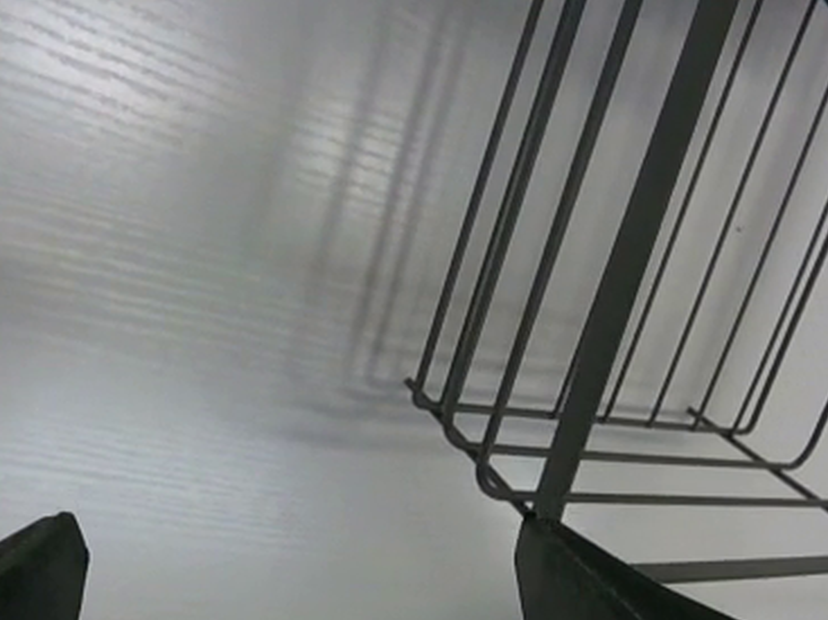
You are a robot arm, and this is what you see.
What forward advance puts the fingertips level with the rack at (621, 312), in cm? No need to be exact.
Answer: 8cm
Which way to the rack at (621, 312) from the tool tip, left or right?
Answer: right
